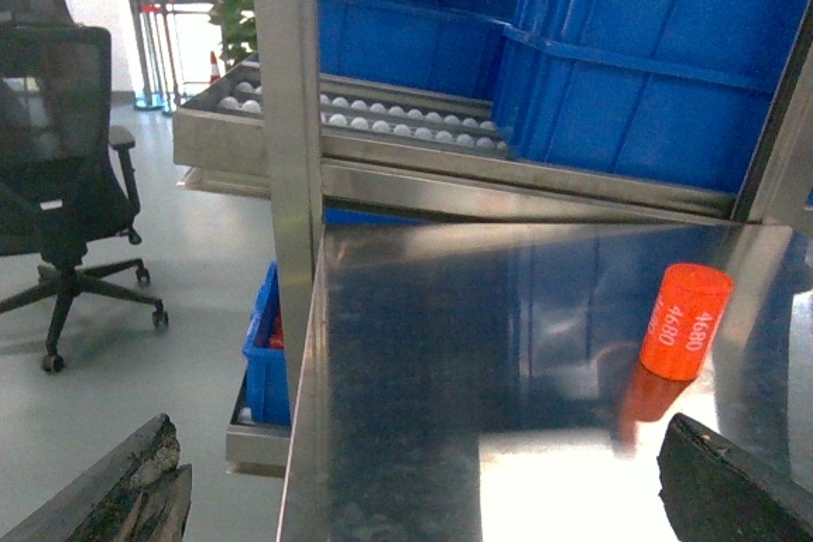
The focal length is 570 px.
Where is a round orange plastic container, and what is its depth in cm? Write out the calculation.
Position in the image: (695, 291)
Endpoints: (666, 378), (703, 265)
Span in pixels = sqrt((703 - 666)^2 + (378 - 265)^2) = 119 px
True span: about 9.3 cm
Depth = focal length * true span / span in pixels = 570 * 9.3 / 119 = 44.5 cm
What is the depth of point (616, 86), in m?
0.759
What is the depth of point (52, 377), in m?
1.774
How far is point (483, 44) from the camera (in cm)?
117.9
